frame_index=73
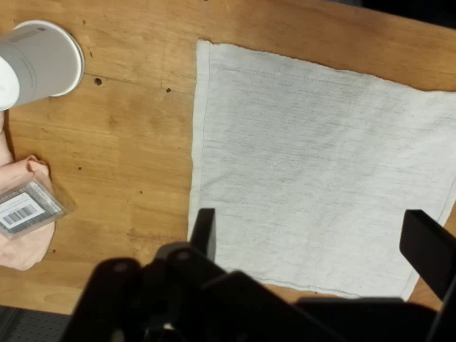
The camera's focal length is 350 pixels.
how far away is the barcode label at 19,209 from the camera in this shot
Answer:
Roughly 55 cm
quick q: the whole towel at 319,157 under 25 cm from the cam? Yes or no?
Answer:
No
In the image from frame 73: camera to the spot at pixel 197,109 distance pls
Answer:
Roughly 48 cm
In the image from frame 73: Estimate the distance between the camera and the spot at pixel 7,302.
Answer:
Roughly 70 cm
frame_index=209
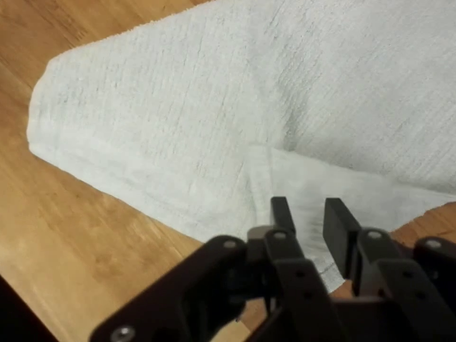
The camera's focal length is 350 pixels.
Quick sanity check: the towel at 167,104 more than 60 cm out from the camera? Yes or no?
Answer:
No
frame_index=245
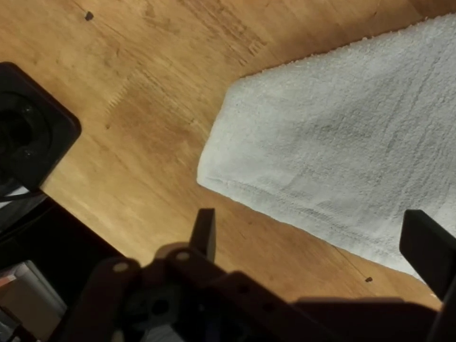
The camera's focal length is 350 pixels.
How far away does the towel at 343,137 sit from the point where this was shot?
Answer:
Roughly 25 cm
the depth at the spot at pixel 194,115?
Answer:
Roughly 26 cm
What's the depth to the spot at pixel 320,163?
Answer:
Roughly 26 cm
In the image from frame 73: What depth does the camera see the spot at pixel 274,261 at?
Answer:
Roughly 59 cm
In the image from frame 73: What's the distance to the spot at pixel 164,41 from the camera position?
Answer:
Roughly 44 cm
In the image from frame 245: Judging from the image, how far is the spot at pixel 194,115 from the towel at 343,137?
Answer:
Roughly 11 cm
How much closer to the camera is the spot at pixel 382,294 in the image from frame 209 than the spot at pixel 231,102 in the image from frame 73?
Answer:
37 cm
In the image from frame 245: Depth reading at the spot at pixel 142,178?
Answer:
Roughly 29 cm
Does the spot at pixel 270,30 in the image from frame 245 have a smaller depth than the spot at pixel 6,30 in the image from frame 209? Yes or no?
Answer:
Yes
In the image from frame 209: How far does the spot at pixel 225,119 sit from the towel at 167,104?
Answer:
Roughly 5 cm
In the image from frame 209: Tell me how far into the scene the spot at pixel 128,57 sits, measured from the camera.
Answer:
Roughly 29 cm
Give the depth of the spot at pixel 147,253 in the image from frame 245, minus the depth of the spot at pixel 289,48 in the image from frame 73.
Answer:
-12 cm
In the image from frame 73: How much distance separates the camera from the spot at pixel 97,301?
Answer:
Roughly 9 cm
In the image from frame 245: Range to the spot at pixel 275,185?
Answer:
Roughly 27 cm
